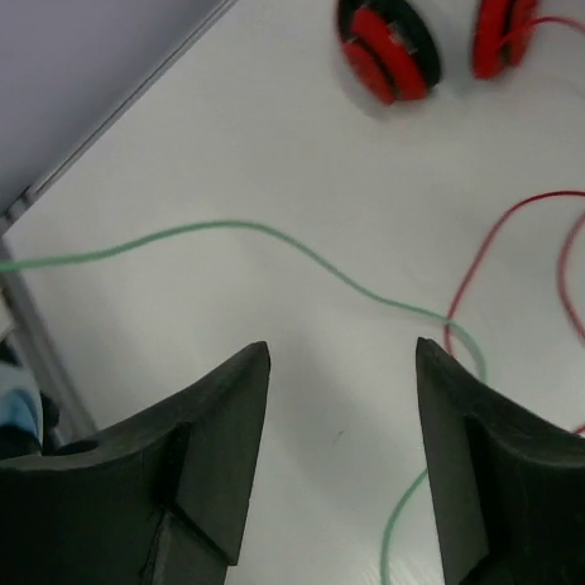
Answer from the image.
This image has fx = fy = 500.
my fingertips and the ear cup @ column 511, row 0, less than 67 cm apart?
Yes.
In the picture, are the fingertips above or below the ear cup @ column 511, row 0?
Below.
